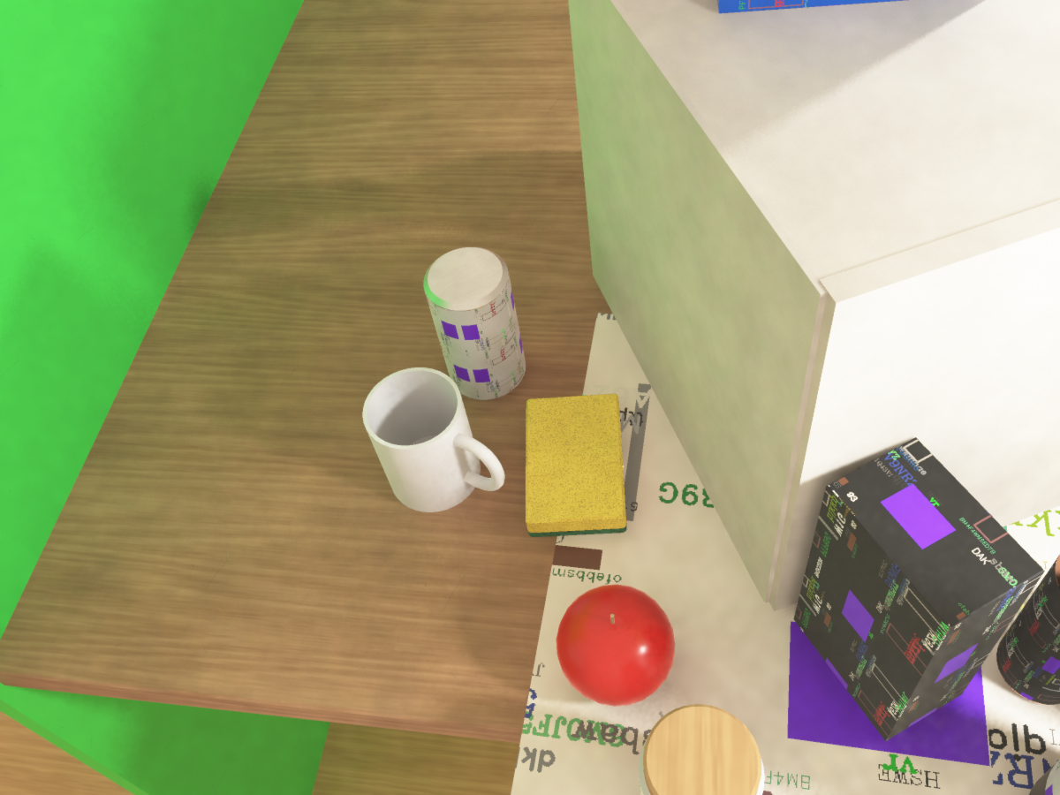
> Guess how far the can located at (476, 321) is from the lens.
about 752mm
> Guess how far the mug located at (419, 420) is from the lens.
about 797mm
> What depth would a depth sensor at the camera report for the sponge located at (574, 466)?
about 758mm
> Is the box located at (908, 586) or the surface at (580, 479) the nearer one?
the box located at (908, 586)
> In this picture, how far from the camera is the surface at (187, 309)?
about 940mm
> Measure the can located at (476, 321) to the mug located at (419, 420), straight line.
about 100mm
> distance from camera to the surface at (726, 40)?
about 559mm
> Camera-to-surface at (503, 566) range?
about 742mm
